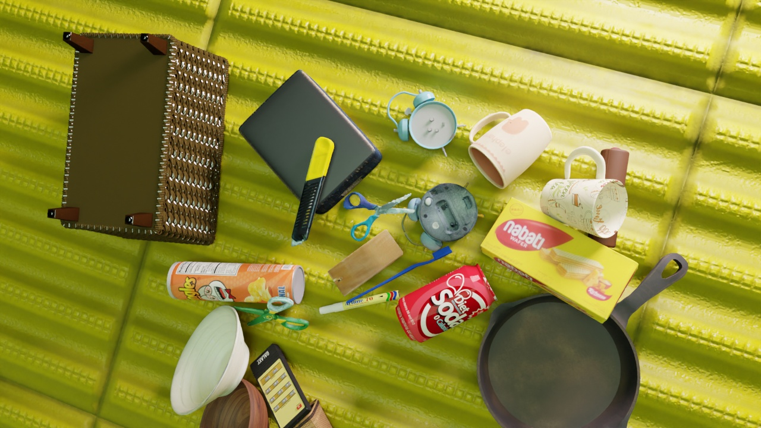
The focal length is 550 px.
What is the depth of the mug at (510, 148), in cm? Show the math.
Edge pixels: (476, 167), (539, 114)
Real size across the view ≈ 12.3 cm
Apparent size = sqrt((539 - 476)^2 + (167 - 114)^2) = 82 px
Depth = focal length * real size / apparent size = 550 * 12.3 / 82 = 82.5 cm
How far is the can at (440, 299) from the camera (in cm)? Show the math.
Edge pixels: (401, 325), (488, 282)
Real size across the view ≈ 14.8 cm
Apparent size = sqrt((488 - 401)^2 + (325 - 282)^2) = 97 px
Depth = focal length * real size / apparent size = 550 * 14.8 / 97 = 83.9 cm
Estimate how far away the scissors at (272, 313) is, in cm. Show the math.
Edge pixels: (234, 306), (308, 324)
Real size across the view ≈ 12.1 cm
Apparent size = sqrt((308 - 234)^2 + (324 - 306)^2) = 76 px
Depth = focal length * real size / apparent size = 550 * 12.1 / 76 = 87.6 cm
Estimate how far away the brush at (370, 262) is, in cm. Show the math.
Edge pixels: (335, 284), (395, 241)
Real size across the view ≈ 11.8 cm
Apparent size = sqrt((395 - 335)^2 + (284 - 241)^2) = 74 px
Depth = focal length * real size / apparent size = 550 * 11.8 / 74 = 87.7 cm
